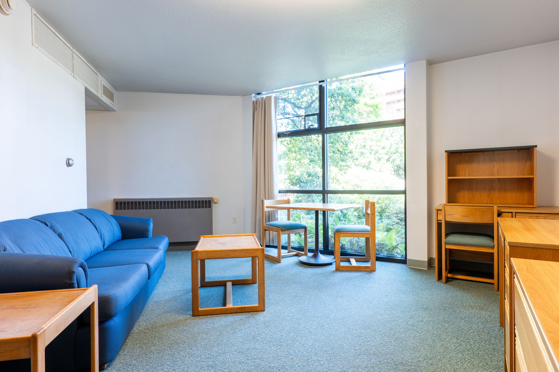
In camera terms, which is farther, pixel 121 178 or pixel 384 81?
pixel 121 178

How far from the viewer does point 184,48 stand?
325 centimetres

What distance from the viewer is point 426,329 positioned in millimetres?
2074

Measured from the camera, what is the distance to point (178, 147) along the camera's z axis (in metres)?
4.89

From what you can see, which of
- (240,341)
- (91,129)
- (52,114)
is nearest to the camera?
(240,341)

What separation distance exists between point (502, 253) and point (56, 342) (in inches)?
107

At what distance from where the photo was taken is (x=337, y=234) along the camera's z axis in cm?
360

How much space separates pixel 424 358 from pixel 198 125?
4.25 meters

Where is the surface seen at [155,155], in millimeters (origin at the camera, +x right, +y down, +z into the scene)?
(-1880, -459, 4812)

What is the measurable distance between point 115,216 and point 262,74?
243cm

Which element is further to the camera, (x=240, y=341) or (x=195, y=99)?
(x=195, y=99)

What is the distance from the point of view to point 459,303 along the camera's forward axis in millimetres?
2545

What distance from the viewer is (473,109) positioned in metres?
3.48

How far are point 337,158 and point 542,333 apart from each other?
3771 millimetres

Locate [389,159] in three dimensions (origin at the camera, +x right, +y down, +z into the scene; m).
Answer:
(1.37, -0.33, 3.96)

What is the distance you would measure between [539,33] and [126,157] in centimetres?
511

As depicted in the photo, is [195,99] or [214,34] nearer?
[214,34]

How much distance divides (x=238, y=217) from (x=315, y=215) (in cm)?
152

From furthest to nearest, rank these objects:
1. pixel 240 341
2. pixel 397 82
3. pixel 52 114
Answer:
pixel 397 82, pixel 52 114, pixel 240 341

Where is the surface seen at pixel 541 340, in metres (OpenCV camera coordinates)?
(0.54, 0.32, 0.66)

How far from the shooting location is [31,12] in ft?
8.18

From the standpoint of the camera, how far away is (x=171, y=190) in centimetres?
486

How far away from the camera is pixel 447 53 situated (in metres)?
3.39
